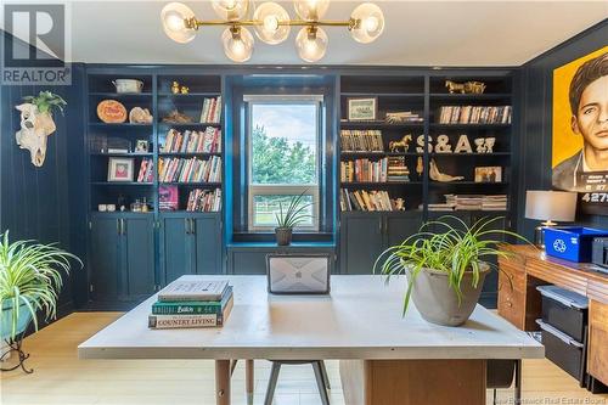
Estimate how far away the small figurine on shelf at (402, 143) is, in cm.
362.3
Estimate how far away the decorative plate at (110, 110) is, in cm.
349.4
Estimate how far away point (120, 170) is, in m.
3.58
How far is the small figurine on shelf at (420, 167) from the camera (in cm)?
360.5
